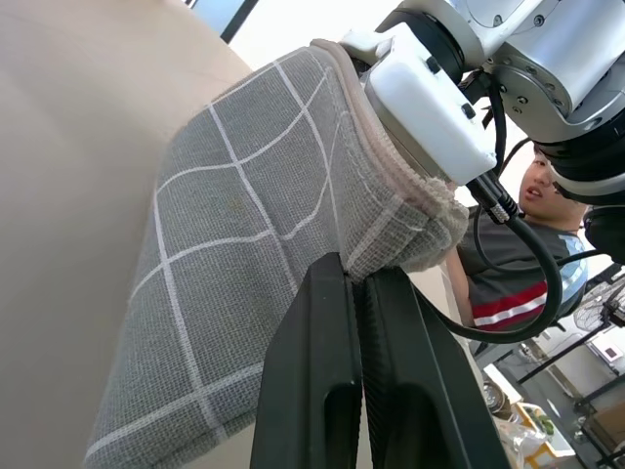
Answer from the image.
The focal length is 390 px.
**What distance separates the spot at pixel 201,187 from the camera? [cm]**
I'd say 13.8 centimeters.

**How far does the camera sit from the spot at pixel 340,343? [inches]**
Looks like 2.5 inches.

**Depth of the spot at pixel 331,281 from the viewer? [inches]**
About 2.9 inches from the camera.

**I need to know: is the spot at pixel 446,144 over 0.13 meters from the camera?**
no

